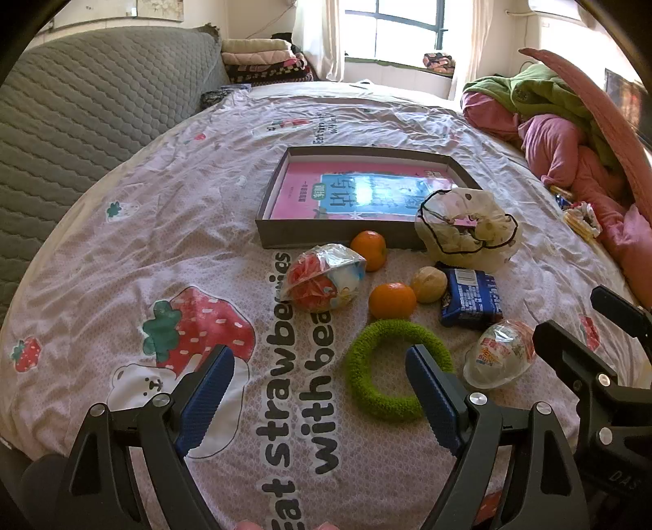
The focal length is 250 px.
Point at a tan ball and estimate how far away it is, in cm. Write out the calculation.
Position in the image: (429, 284)
Opposite edges: (421, 267), (438, 301)
Size in pixels = sqrt((438 - 421)**2 + (301 - 267)**2) = 38 px
Real size ~ 3.3 cm
Distance from the camera = focal length * real size / size in pixels = 250 * 3.3 / 38 = 21.7 cm
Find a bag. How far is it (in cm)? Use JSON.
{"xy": [469, 230], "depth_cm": 22.6}
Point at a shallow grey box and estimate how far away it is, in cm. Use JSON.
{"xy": [326, 237], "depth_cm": 26.0}
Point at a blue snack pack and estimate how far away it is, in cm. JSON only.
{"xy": [473, 299], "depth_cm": 18.7}
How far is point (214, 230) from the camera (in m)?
0.29
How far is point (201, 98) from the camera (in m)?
0.94
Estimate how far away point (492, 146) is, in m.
0.54
